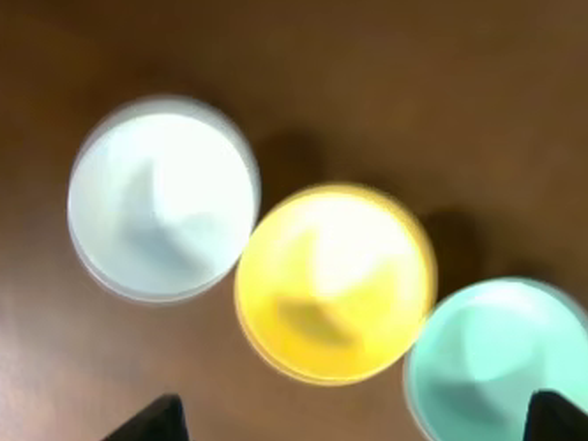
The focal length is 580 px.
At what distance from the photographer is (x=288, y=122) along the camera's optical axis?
0.42m

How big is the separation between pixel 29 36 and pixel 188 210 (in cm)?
17.8

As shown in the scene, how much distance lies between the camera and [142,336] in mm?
423

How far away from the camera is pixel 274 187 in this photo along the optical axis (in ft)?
1.37

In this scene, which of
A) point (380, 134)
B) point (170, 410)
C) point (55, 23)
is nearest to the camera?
point (170, 410)

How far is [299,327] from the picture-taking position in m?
0.40

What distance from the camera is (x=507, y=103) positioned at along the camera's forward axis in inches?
15.70

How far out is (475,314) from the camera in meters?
0.39

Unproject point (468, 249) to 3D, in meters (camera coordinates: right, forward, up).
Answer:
(0.125, 0.397, -0.021)

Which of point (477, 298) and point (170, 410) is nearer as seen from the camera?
point (170, 410)

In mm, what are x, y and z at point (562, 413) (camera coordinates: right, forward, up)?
(38, 78, -28)

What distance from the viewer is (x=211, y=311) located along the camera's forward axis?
41.7 cm

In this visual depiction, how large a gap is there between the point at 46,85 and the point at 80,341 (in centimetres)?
18.8

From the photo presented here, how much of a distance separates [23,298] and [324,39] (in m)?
0.29

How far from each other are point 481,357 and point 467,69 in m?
0.21

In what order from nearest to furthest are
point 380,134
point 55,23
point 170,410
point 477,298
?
1. point 170,410
2. point 477,298
3. point 380,134
4. point 55,23

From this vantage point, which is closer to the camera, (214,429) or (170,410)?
(170,410)

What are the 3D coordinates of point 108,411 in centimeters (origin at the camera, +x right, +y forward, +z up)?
(-12.9, 42.3, -13.6)

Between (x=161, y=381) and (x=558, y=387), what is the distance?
0.28 meters

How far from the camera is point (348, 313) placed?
1.322 feet

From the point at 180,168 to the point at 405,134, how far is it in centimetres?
16.1

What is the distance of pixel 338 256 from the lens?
0.41m

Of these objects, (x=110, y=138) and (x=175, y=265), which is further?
(x=175, y=265)
